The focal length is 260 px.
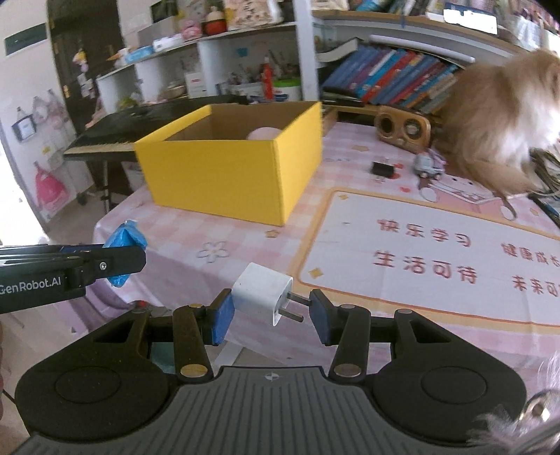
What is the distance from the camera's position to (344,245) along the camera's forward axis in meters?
0.306

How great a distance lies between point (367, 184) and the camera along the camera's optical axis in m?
0.405

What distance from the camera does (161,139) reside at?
0.399 m

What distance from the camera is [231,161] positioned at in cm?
30.3

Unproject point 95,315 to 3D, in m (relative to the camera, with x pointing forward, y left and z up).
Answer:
(0.851, 0.706, -0.336)

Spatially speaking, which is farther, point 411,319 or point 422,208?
point 422,208

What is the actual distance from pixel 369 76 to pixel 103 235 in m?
0.787

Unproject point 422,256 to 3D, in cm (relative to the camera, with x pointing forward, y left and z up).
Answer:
(27.6, -18.4, -2.8)

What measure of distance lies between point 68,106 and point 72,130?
25.4 centimetres

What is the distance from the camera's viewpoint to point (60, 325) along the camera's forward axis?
3.295 feet

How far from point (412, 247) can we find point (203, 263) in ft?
0.844

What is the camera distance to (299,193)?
0.384 meters

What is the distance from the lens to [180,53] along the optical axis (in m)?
1.030

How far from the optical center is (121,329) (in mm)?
75

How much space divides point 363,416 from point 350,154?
20.65 inches

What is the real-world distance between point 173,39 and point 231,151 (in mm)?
915

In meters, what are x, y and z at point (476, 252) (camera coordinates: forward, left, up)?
(0.265, -0.272, -0.026)

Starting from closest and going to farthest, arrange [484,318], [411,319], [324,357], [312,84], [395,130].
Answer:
[411,319] < [484,318] < [324,357] < [395,130] < [312,84]

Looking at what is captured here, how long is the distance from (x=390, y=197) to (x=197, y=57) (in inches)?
45.09

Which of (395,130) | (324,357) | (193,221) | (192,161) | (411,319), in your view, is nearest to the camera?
(411,319)

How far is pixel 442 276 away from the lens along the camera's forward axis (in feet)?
0.815

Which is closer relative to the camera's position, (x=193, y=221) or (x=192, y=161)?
(x=192, y=161)

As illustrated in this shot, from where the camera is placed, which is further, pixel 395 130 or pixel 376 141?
pixel 376 141
